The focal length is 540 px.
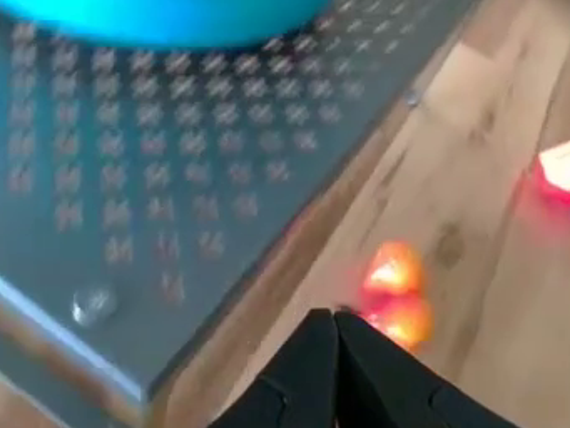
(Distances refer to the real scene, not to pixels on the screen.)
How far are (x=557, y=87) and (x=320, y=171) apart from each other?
1.263ft

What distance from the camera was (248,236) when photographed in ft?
0.451

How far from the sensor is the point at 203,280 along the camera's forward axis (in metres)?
0.128

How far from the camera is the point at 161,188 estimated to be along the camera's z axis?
0.458 feet

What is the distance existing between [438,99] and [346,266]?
0.174 metres

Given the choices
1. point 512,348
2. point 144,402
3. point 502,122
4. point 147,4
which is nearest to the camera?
point 144,402

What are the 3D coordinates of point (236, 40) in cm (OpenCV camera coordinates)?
(-1.4, -5.1, 16.2)

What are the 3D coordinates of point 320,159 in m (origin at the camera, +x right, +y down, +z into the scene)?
(0.010, -0.015, 0.157)

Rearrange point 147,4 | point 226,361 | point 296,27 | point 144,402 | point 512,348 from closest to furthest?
point 144,402, point 147,4, point 296,27, point 226,361, point 512,348

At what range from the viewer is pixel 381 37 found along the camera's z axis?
7.76 inches

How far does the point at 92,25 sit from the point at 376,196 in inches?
8.88

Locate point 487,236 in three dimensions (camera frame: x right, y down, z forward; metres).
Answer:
(0.129, 0.015, 0.347)

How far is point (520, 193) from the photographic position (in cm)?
37.8

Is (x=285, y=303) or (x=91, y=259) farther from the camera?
(x=285, y=303)

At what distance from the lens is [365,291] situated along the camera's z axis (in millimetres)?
299

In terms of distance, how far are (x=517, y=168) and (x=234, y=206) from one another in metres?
0.309

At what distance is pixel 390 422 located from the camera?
6.3 cm

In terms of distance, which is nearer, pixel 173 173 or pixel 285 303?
pixel 173 173

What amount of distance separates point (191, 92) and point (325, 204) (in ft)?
0.586

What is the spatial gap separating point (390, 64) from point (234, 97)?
6.0 cm

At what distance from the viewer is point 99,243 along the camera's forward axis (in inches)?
5.01

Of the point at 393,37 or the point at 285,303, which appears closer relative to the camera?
the point at 393,37

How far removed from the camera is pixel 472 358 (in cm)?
29.4
